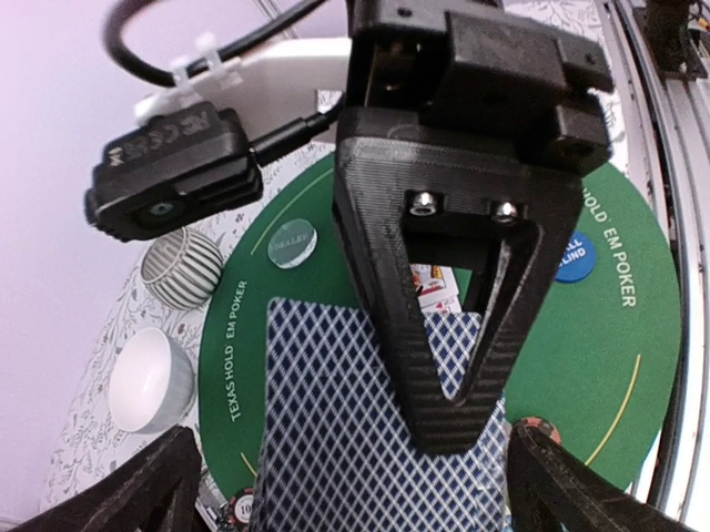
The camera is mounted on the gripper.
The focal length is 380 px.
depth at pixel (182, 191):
0.094 m
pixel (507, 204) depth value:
0.086 m
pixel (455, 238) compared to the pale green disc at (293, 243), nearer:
pixel (455, 238)
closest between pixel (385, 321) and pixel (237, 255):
pixel (385, 321)
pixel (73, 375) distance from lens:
0.505 m
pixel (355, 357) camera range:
0.090 m
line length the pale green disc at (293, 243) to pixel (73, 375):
0.471 m
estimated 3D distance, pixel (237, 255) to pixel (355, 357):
0.400 m
